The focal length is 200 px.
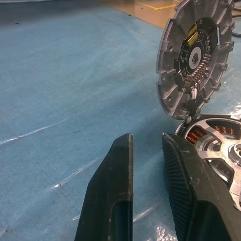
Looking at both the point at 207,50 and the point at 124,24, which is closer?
the point at 207,50

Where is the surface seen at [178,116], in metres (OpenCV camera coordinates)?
(0.044, -0.003, 0.148)

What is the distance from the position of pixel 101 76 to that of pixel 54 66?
0.226 feet

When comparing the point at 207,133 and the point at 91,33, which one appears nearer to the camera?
the point at 207,133

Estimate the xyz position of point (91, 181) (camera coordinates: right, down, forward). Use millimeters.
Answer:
(-10, 22, 71)

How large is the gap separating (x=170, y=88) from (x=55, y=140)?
0.109 metres

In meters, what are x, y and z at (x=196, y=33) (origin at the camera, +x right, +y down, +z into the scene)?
(0.053, -0.061, 0.136)

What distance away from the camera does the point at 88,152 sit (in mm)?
169

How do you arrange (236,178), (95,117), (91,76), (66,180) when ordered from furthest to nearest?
(91,76) > (95,117) > (66,180) > (236,178)

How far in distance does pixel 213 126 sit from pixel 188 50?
69 millimetres

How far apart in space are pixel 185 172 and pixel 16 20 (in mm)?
455

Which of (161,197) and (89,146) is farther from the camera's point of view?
(89,146)

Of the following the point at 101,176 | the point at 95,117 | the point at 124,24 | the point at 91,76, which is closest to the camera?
the point at 101,176

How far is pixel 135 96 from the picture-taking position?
0.235 m

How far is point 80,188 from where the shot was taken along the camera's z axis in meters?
0.145

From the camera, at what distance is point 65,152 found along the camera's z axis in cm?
16.8

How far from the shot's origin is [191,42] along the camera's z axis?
0.133m

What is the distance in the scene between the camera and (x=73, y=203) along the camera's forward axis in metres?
0.136

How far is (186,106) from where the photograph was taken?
0.495 feet

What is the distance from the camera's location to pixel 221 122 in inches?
6.63

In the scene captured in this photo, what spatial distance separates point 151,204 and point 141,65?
0.694ft

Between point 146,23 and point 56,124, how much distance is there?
354 mm

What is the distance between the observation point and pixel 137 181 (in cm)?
15.2
